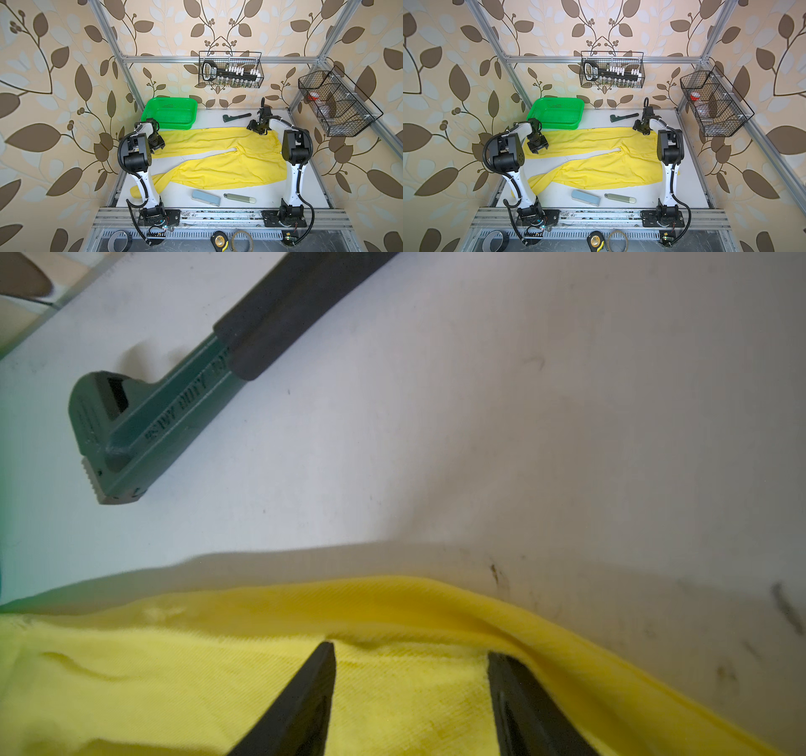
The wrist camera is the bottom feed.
forward gap from the gripper tips along the gripper's axis to the dark green wrench seen at [174, 413] - 7 centimeters
the trousers seen at [174, 680] sideways distance from gripper - Left: 12 centimeters
sideways and up-down TCP shift to the dark green wrench seen at [174, 413] - Left: 11 centimeters / up: 6 centimeters
